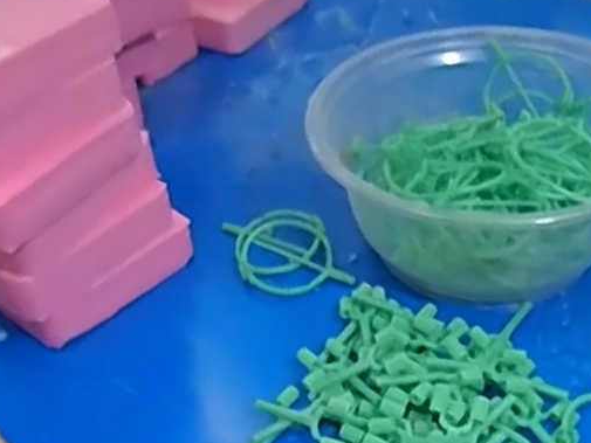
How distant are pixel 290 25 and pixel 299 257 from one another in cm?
22.6

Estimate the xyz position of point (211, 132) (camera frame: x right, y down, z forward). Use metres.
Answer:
(-0.043, -0.045, 0.434)

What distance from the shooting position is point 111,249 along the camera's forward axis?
0.321m

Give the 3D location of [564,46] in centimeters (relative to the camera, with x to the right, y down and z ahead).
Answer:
(11.3, -7.4, 35.2)

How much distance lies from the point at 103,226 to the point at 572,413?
0.575 feet

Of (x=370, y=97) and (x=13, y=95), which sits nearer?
(x=13, y=95)

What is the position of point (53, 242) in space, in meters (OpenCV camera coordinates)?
(-0.083, 0.007, 0.296)

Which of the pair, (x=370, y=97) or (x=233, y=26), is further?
(x=233, y=26)

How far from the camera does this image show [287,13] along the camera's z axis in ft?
1.721

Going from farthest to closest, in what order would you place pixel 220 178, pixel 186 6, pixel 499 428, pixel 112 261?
pixel 186 6 > pixel 220 178 > pixel 112 261 > pixel 499 428

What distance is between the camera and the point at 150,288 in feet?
1.120

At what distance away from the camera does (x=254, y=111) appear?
44.4 centimetres

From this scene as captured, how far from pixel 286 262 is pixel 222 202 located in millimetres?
57

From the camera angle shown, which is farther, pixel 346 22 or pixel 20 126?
pixel 346 22

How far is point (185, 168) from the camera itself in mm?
408

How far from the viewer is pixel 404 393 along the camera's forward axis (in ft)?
0.895

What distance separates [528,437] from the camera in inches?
10.41

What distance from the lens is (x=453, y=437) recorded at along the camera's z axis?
258 mm

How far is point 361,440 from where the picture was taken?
0.870ft

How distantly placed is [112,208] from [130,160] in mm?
19

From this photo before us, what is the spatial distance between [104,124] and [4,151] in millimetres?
39

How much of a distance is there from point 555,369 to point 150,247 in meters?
0.158

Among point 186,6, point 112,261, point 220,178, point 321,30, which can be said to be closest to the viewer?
point 112,261
